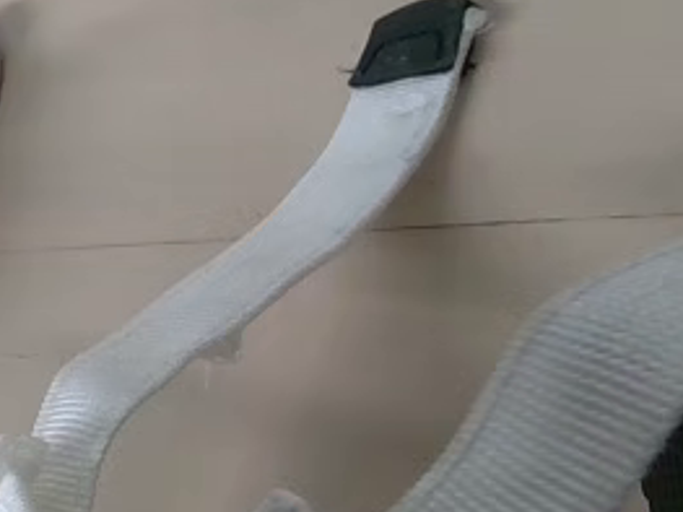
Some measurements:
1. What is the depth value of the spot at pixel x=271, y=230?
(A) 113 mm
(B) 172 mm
(B) 172 mm
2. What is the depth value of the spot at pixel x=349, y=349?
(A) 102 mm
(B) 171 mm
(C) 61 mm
(B) 171 mm
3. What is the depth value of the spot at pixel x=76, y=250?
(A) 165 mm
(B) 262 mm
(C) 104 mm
(B) 262 mm
